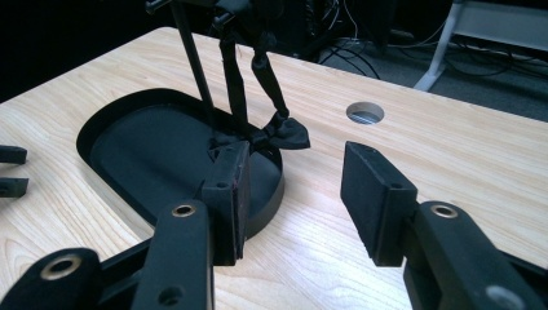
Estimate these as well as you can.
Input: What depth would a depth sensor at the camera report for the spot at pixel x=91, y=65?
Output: I'd say 0.56 metres.
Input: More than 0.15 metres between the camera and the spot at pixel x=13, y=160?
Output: Yes.
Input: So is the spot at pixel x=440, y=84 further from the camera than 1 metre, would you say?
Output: Yes.
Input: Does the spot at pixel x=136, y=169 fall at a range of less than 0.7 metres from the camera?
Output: Yes.
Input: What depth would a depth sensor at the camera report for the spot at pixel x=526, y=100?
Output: 1.34 metres from the camera.
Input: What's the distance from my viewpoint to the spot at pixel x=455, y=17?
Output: It's roughly 1.27 metres from the lens.
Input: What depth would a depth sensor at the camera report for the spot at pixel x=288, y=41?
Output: It's roughly 1.57 metres from the lens.
